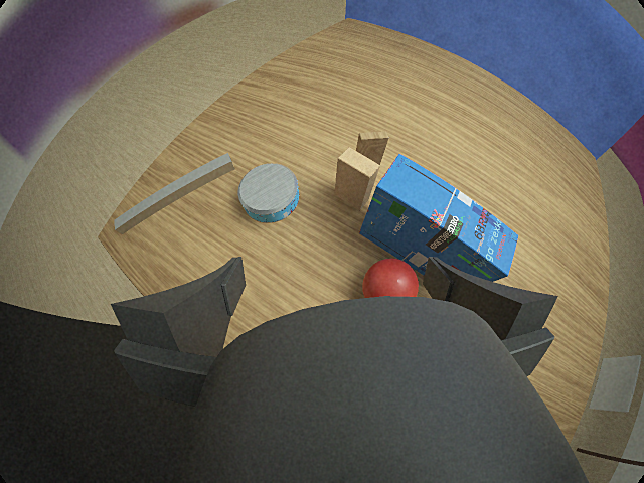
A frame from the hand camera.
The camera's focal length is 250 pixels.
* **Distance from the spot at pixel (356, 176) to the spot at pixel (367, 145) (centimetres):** 8
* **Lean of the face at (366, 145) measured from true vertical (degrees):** 0
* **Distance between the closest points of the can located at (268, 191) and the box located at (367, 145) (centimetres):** 10
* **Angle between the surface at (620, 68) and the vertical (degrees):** 0
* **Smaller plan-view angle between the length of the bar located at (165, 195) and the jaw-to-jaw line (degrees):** 28
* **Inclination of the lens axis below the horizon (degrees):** 70
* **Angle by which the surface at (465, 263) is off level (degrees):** 90
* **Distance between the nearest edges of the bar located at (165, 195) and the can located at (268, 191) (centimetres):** 5
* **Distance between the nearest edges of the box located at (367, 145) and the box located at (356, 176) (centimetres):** 4
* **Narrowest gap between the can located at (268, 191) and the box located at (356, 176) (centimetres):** 5
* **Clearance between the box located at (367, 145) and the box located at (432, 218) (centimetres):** 7
